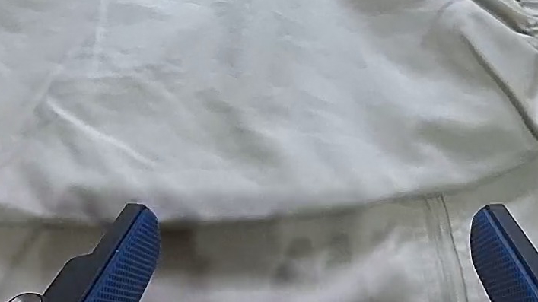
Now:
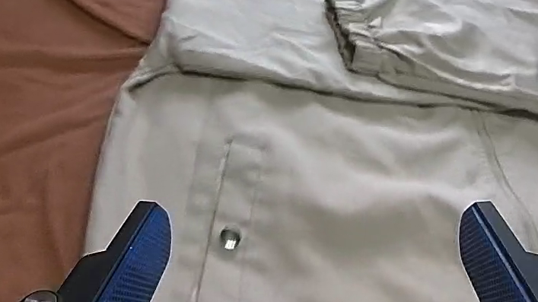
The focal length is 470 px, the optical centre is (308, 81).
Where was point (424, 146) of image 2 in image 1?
out of view
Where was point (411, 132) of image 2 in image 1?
[284, 292]
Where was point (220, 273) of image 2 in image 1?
out of view
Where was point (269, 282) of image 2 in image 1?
out of view
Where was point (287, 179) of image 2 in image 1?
out of view
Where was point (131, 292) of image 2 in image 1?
on the gripper
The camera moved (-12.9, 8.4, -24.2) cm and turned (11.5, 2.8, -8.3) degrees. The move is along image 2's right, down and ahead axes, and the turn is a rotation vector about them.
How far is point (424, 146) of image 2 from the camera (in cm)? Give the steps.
Same point in image 1: out of view, so can't triangulate
Depth by eye ≈ 40.7 cm
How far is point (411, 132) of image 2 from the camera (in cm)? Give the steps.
Same point in image 1: (284, 292)
Lens distortion: too large to triangulate
Depth by eye ≈ 41.7 cm
